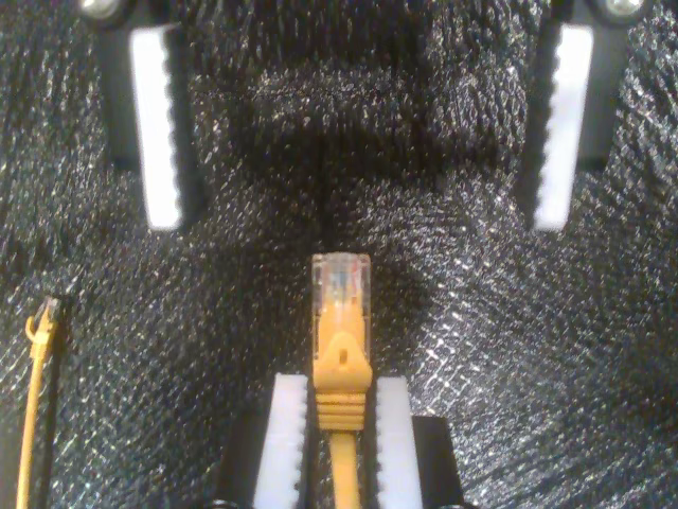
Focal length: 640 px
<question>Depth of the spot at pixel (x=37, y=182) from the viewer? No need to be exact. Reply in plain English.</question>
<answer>Around 408 millimeters.</answer>
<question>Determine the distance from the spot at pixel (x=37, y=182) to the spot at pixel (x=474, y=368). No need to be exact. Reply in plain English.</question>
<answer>294 millimeters or so.</answer>
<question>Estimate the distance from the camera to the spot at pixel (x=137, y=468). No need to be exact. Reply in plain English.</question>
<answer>That's 197 millimeters.</answer>
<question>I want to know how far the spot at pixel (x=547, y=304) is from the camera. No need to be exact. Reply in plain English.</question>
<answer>Maybe 389 millimeters.</answer>
